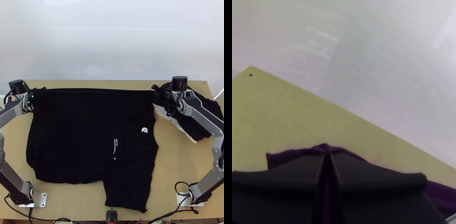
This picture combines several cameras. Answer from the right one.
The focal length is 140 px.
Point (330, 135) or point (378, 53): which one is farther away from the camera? Point (378, 53)
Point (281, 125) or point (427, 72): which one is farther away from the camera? Point (427, 72)
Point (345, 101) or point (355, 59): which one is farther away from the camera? Point (345, 101)
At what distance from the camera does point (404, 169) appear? 236 millimetres
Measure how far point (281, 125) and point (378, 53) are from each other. 257 millimetres
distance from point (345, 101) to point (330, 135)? 206 millimetres
